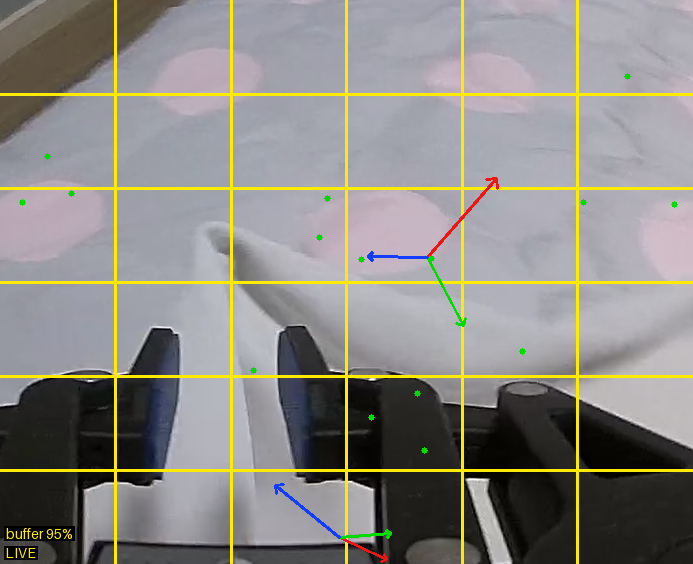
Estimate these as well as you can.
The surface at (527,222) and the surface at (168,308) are seven inches apart.
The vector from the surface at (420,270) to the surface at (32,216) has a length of eight inches.
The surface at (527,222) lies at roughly fifteen inches from the camera.
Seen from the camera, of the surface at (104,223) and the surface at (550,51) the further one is the surface at (550,51).
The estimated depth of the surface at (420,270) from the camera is fourteen inches.
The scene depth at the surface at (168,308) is thirteen inches.
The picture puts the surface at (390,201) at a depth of fifteen inches.
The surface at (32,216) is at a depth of fourteen inches.
